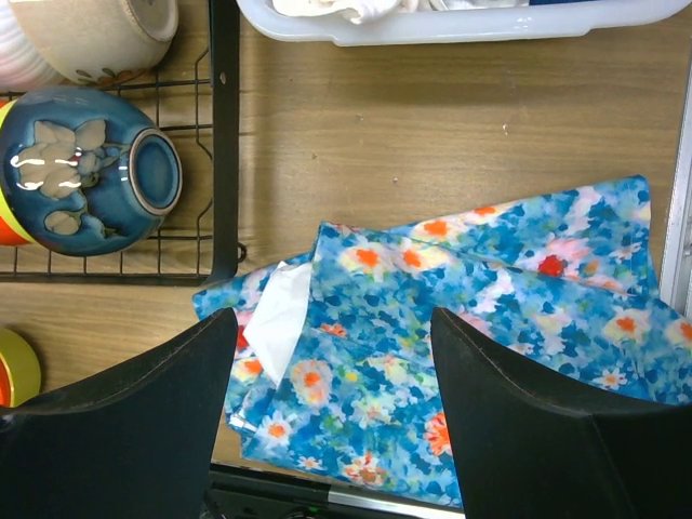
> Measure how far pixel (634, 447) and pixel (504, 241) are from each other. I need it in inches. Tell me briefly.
My estimate is 11.9 inches.
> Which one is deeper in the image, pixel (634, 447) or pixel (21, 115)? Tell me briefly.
Pixel (21, 115), I'd say.
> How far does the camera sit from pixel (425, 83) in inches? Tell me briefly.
It's 13.4 inches away.
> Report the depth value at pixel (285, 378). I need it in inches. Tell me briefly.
The depth is 13.8 inches.
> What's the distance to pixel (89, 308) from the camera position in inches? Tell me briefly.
Maybe 15.8 inches.
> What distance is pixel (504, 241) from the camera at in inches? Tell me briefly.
13.1 inches from the camera.
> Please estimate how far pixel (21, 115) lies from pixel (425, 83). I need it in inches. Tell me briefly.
Around 11.1 inches.
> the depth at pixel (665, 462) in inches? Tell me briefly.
Roughly 1.7 inches.
